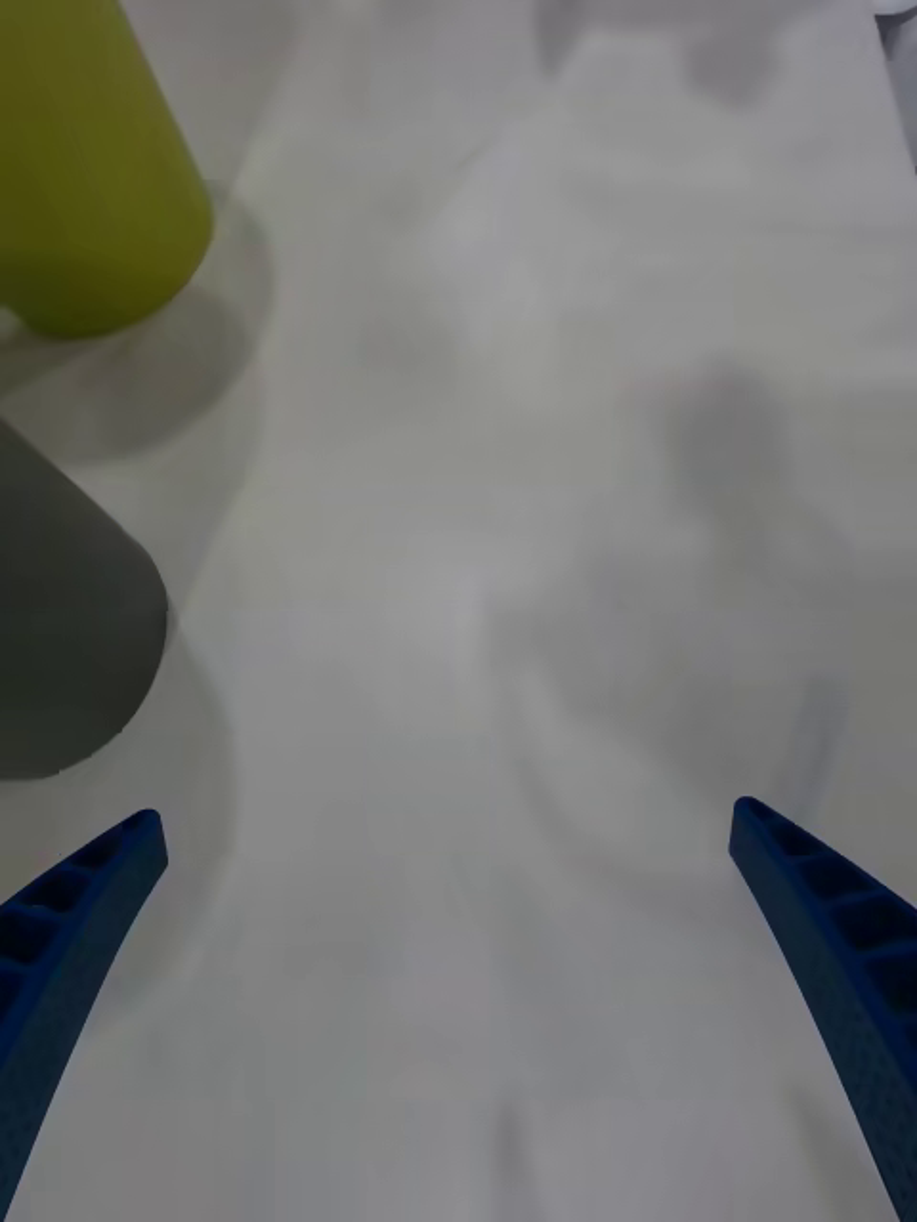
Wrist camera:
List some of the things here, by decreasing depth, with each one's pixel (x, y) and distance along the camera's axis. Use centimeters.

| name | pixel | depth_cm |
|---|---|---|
| yellow-green cup | [106, 210] | 41.2 |
| dark gray cup | [85, 606] | 33.3 |

